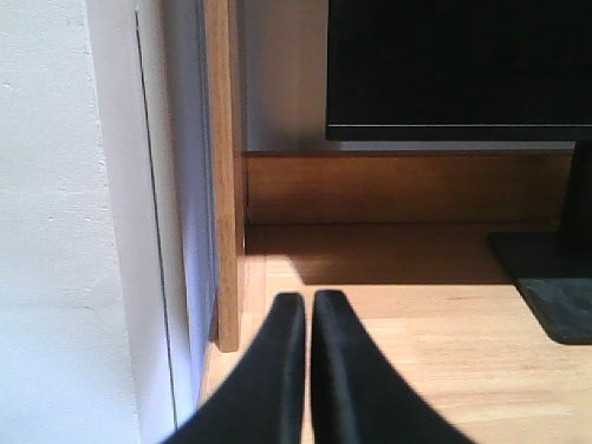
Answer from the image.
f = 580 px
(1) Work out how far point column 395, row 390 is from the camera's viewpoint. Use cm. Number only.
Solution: 8.2
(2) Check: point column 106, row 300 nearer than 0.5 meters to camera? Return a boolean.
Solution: true
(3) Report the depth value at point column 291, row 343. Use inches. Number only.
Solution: 3.7
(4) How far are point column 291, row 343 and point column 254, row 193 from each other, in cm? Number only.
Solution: 54.1
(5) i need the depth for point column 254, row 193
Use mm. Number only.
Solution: 632
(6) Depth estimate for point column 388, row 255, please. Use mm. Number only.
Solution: 589
